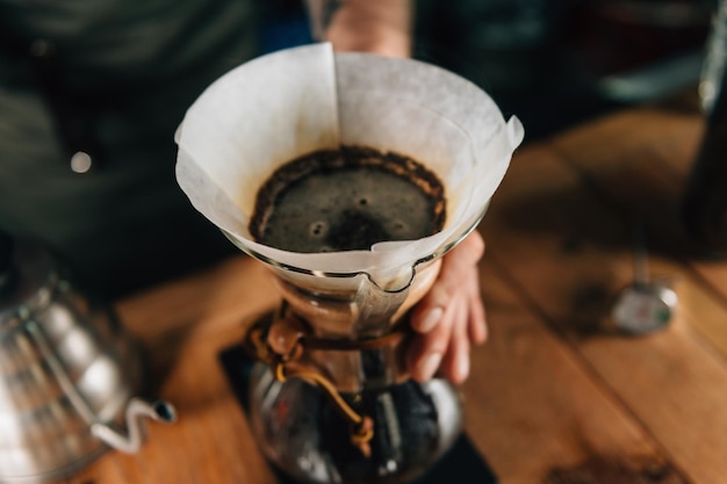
1. Which sits in front relative to the camera, the leather cord tie at (296, 348) or the kettle spout at (135, 424)?
leather cord tie
2. Between the leather cord tie at (296, 348) and the kettle spout at (135, 424), how far is it in inches? Digits only.
5.2
3. What is the longest measurement of the paper coffee filter at (331, 120) in inches? Digits only.
6.4
